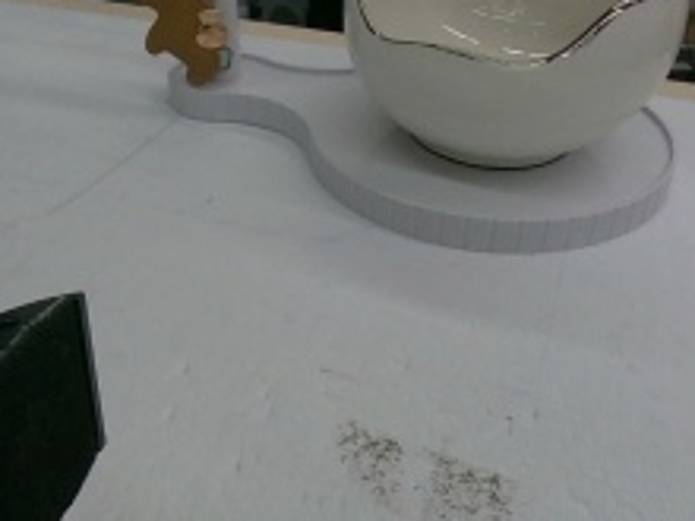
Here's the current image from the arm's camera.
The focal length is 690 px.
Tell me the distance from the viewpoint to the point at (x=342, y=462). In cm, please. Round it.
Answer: 19 centimeters.
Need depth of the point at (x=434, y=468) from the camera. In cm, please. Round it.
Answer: 19 centimeters.
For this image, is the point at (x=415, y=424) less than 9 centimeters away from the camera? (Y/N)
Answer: N.
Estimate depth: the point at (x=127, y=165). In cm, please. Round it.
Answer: 32 centimeters.
